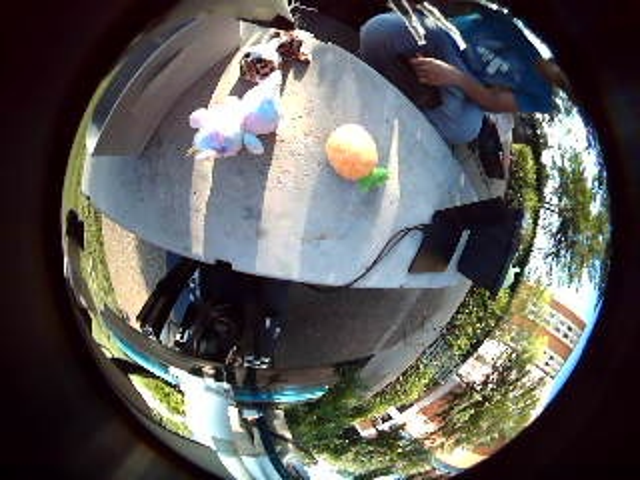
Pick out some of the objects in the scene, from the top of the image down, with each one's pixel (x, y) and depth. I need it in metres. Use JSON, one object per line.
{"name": "pastel plush toy", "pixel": [227, 127], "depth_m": 0.156}
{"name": "orange pineapple plush toy", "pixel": [351, 151], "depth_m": 0.232}

